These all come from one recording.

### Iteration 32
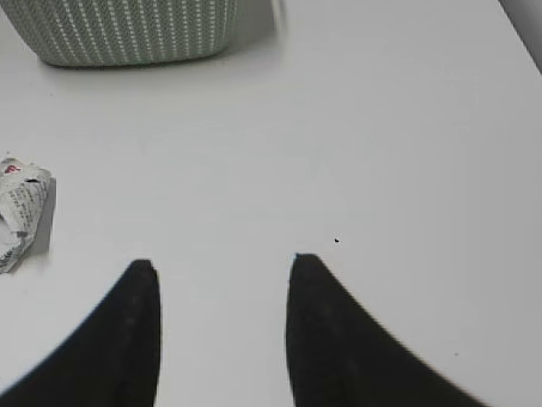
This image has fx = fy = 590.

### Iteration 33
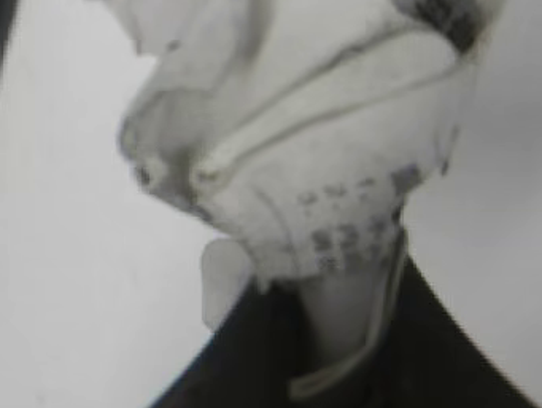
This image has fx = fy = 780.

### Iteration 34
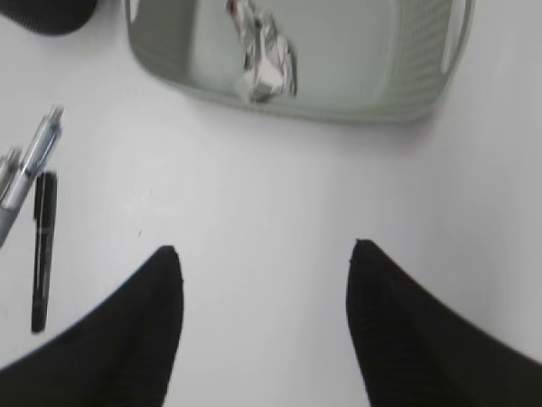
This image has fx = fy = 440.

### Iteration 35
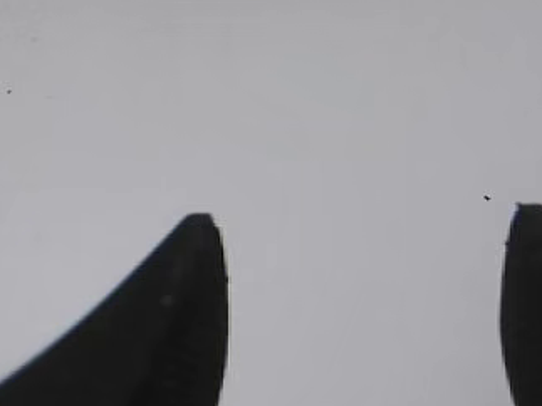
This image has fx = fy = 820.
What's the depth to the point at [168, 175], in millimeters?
Approximately 397 mm.
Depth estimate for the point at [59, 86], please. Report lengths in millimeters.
Approximately 432 mm.
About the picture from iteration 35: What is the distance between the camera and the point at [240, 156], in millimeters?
Approximately 400 mm.
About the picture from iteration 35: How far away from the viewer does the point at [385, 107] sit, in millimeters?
Approximately 408 mm.
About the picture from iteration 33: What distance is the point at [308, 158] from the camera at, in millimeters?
Approximately 97 mm.
